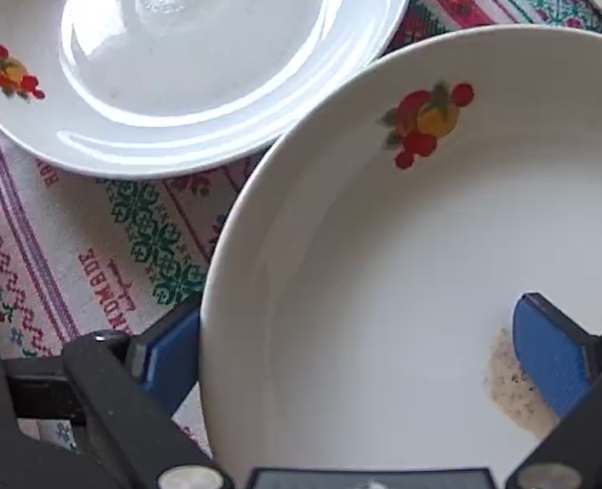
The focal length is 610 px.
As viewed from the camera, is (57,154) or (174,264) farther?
(174,264)

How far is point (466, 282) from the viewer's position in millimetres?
155

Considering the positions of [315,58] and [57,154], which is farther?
[315,58]

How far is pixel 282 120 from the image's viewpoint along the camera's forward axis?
195 millimetres

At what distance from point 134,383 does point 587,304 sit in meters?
0.119

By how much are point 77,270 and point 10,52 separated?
9.0cm

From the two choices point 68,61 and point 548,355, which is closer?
point 548,355

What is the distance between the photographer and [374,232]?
15.5cm

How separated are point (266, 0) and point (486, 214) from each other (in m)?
0.135

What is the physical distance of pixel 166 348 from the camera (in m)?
0.118

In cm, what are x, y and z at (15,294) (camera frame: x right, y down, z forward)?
(-10.6, 2.1, 20.9)

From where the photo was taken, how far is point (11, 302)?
20.8 cm

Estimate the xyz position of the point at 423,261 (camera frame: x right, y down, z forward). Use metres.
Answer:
(0.031, 0.005, 0.155)

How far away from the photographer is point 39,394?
9.7cm

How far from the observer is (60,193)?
0.715ft

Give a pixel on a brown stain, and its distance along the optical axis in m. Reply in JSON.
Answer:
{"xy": [515, 388], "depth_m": 0.148}

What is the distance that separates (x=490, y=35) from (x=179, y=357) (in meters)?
0.107

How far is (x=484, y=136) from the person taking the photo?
15.6cm
